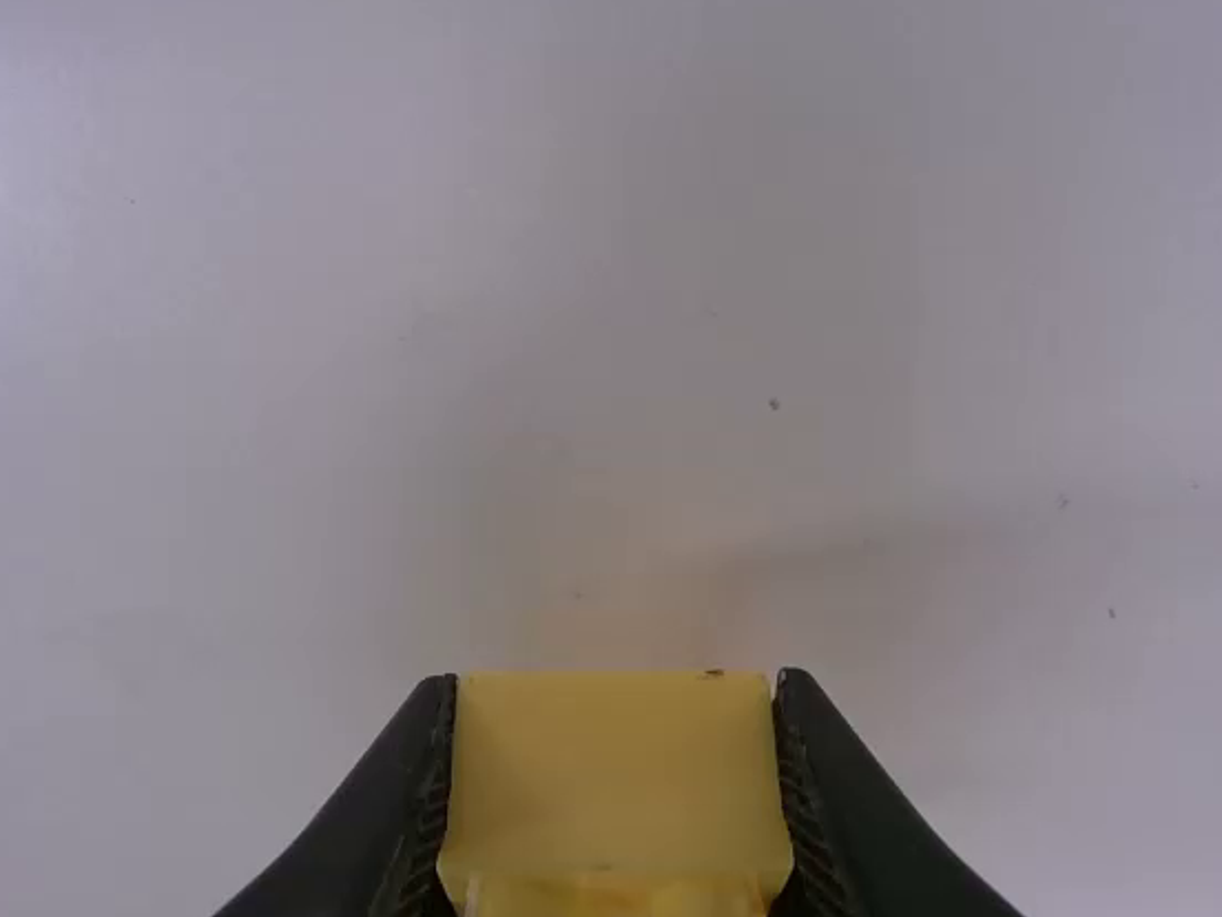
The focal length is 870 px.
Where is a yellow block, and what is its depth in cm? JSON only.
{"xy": [614, 800], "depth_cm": 8.0}
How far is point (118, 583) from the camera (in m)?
0.121
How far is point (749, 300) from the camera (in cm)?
10.6
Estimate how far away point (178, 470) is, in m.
0.115
